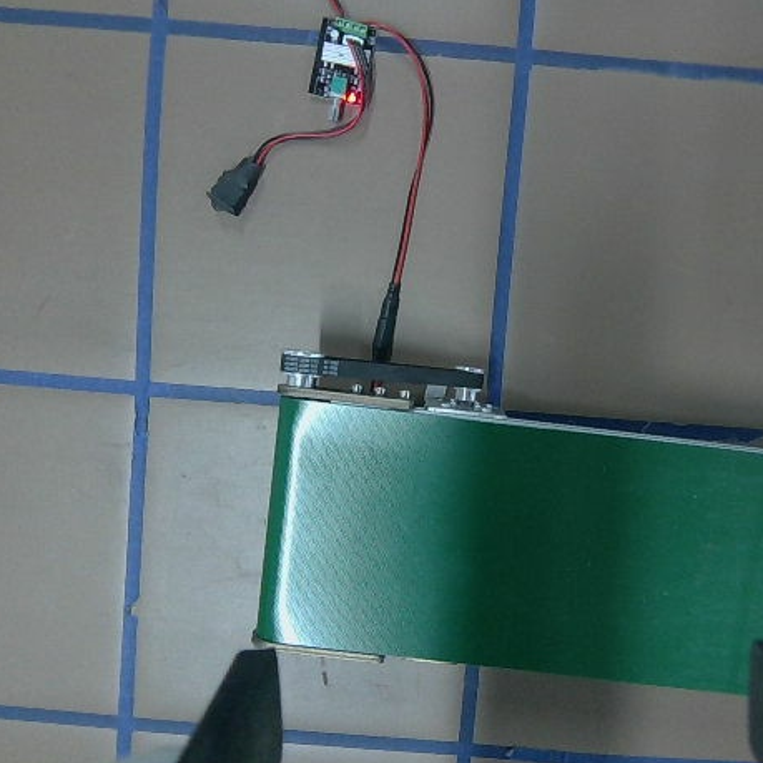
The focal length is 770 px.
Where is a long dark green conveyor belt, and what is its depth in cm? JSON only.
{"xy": [534, 547], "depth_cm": 45.9}
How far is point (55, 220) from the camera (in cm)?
51.6
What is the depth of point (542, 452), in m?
0.455
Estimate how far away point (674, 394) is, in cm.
52.7
